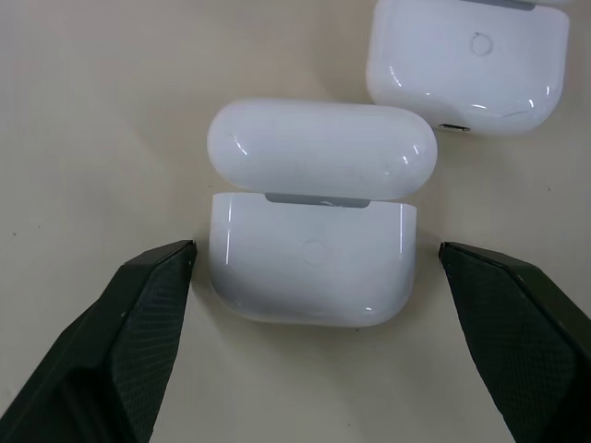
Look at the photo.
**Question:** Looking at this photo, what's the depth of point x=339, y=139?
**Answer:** 0.072 metres

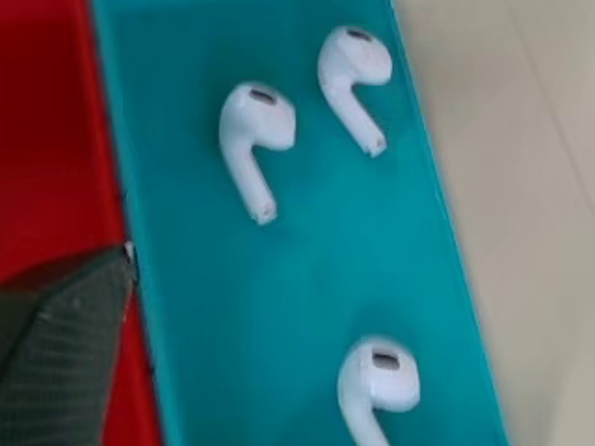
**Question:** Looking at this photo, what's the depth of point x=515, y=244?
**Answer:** 0.207 metres

